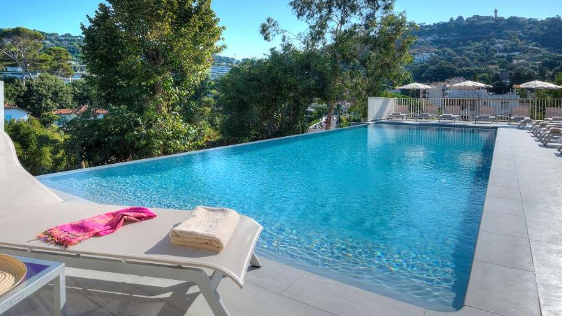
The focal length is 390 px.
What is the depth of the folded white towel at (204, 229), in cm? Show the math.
Edge pixels: (171, 228), (230, 238)
Actual size ≈ 31.5 cm
Apparent size = √((230 − 171)² + (238 − 228)²) = 60 px
Depth = focal length × actual size ÷ apparent size = 390 × 31.5 ÷ 60 = 204.8 cm
